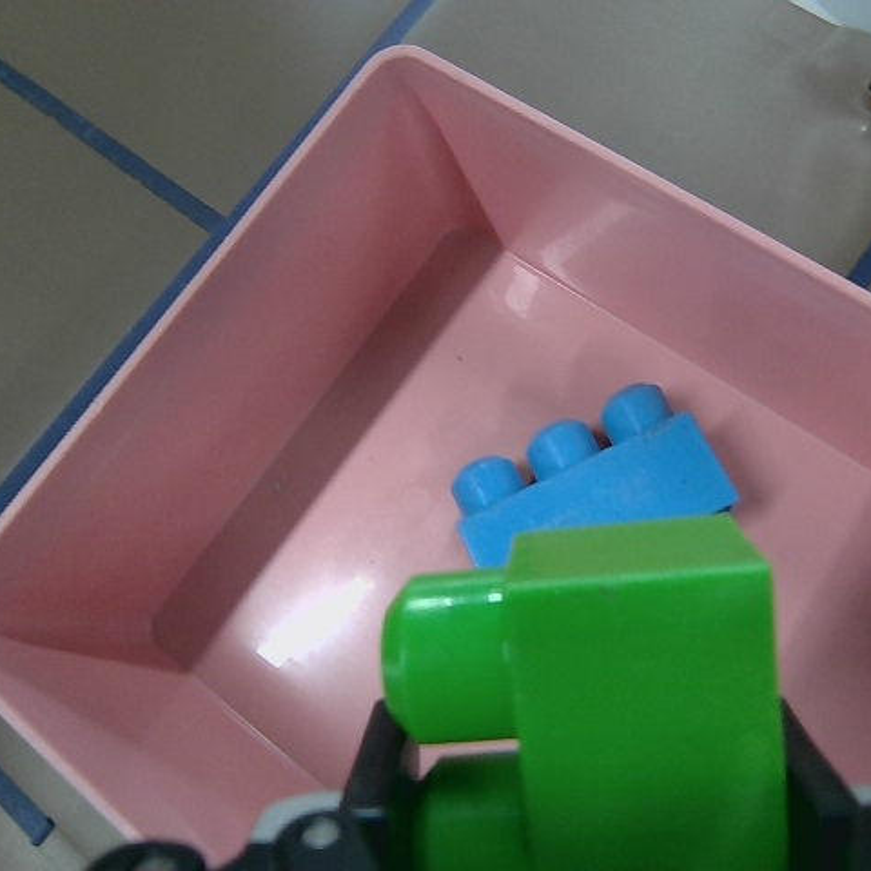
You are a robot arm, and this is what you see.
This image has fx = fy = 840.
fingertip aim correction toward the box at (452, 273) ... left by 40 mm, up by 105 mm
wrist-cam gripper alignment to the block at (659, 470) ... right by 40 mm, up by 29 mm
remaining end effector advance to the box ... 224 mm
